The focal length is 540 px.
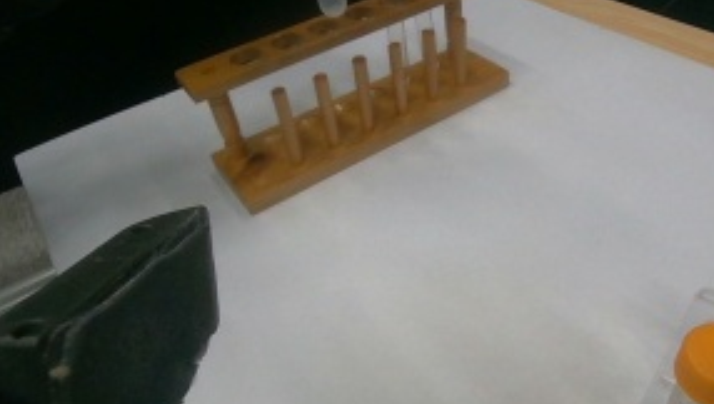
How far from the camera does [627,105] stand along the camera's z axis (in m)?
0.405

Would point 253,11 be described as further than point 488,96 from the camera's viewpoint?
Yes

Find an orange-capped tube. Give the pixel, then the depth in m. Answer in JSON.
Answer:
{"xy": [712, 377], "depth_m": 0.124}

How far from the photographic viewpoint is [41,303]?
6.6 centimetres

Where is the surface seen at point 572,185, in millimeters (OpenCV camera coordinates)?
(146, -11, 351)

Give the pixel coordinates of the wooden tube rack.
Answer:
(350,96)

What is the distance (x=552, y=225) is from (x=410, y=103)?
15.5cm

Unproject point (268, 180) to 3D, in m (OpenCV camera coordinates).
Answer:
(-0.059, -0.015, 0.384)

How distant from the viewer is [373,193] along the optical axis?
0.378m

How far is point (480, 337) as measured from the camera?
280 mm

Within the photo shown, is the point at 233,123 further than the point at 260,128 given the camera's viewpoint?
No

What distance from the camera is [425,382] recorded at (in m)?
0.267

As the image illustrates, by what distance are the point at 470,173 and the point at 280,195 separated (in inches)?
5.23

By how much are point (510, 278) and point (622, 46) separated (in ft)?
0.975

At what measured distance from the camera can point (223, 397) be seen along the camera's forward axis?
0.282 metres

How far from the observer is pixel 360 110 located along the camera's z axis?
39.9 cm

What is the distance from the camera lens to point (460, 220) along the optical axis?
345mm

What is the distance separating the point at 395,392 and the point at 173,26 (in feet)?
3.455

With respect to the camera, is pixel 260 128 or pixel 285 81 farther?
pixel 285 81
